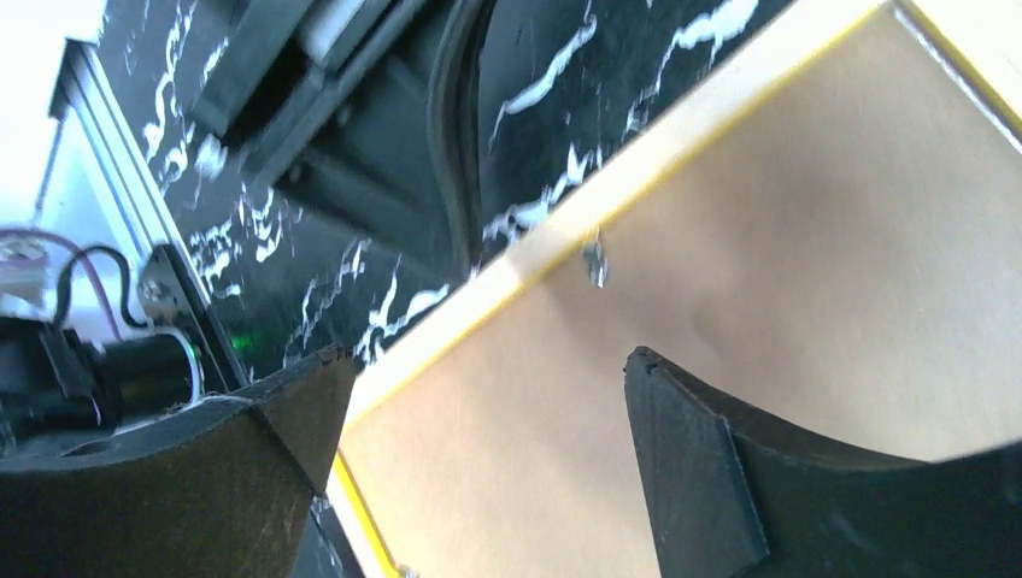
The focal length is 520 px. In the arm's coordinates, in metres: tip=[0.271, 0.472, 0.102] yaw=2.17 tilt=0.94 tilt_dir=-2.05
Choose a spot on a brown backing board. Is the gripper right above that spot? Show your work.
Brown backing board: at (817, 258)
Spot straight below the gripper: (579, 327)
Gap right in the picture: about 0.080 m
Gap up in the picture: about 0.027 m
Picture right, in the arm's axes = (cos(yaw), sin(yaw)) = (cos(2.17), sin(2.17)) = (-0.564, 0.826)
Picture up, in the arm's axes = (-sin(yaw), cos(yaw)) = (-0.826, -0.564)
Move = gap right * picture right + gap up * picture up = 0.080 * (-0.564, 0.826) + 0.027 * (-0.826, -0.564) = (-0.067, 0.051) m
Goal = tip + move = (0.271, 0.472) + (-0.067, 0.051) = (0.204, 0.523) m
Length of the move = sqrt((-0.067)^2 + 0.051^2) = 0.084 m
Lined up (within 0.02 m)? 0.084 >= 0.02, so no
